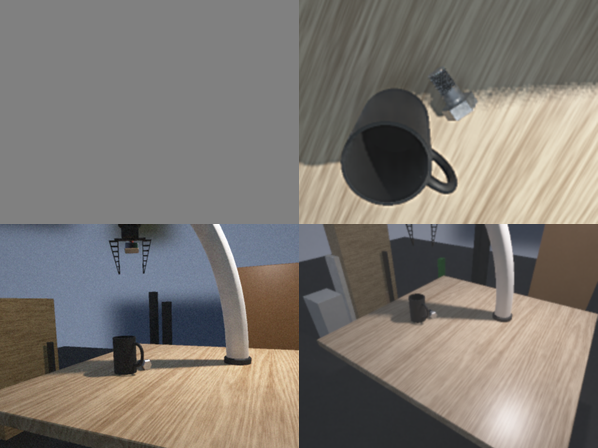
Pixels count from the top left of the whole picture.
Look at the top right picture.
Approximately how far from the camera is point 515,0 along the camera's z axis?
1.236ft

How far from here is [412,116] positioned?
0.320 metres

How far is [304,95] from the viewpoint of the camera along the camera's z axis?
1.272 feet

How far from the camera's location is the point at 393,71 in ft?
1.271

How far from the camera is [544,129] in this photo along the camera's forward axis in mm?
417

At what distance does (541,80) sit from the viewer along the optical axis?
40.1 centimetres
